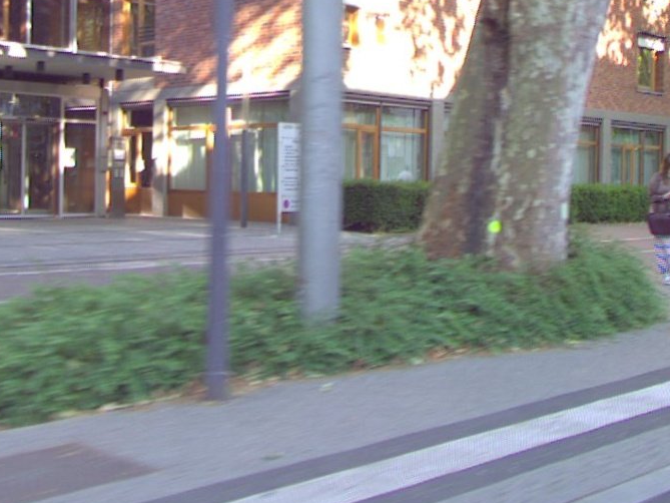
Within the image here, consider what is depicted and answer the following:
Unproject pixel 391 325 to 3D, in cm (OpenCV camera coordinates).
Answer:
(35, 46, 668)

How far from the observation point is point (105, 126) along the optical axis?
2778 cm

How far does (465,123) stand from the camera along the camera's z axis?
27.8ft

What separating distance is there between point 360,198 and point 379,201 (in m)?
0.51

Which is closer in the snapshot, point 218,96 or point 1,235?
point 218,96

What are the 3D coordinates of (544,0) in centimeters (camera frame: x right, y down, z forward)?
(161, -189, 796)

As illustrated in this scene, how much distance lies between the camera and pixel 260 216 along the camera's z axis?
24094 millimetres

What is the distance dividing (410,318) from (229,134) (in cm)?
218

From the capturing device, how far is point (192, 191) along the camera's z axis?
25.8 metres

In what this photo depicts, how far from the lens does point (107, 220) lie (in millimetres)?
22149

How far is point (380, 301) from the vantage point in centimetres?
665

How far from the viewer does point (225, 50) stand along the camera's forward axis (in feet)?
17.0

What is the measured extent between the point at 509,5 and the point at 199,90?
58.4ft

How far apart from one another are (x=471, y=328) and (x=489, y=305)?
39cm

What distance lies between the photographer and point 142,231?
1934 centimetres

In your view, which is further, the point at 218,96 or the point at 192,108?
the point at 192,108

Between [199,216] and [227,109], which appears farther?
[199,216]

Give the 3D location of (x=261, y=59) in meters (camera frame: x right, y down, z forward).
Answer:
(-1.77, -4.43, 23.61)

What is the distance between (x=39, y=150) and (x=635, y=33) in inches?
776

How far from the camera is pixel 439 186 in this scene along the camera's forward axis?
28.1ft

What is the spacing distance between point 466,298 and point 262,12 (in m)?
17.3

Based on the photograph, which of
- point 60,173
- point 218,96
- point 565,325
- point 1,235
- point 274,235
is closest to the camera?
point 218,96

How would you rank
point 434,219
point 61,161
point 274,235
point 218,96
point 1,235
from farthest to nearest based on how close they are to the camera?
point 61,161, point 274,235, point 1,235, point 434,219, point 218,96
